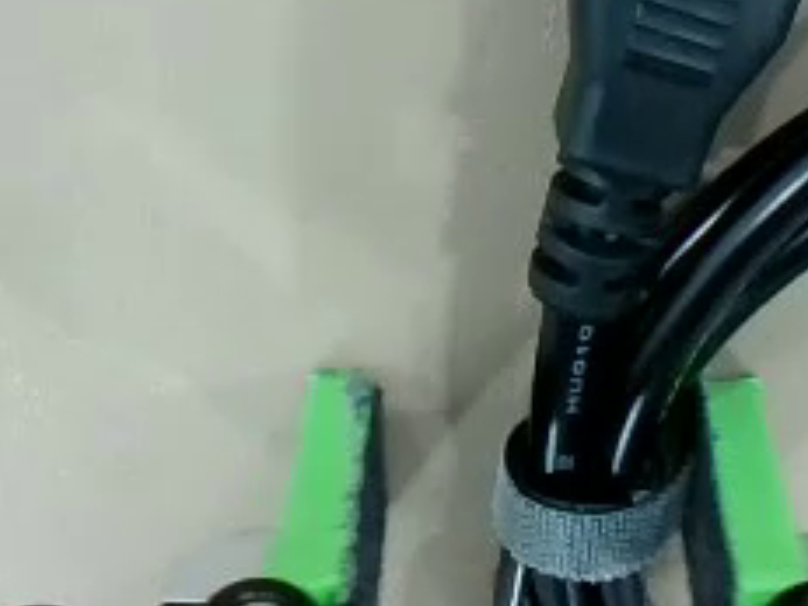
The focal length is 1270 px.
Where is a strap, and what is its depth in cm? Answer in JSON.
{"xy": [582, 523], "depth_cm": 13.6}
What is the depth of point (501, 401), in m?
0.154
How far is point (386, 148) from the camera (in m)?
0.140
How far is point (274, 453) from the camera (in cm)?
15.8
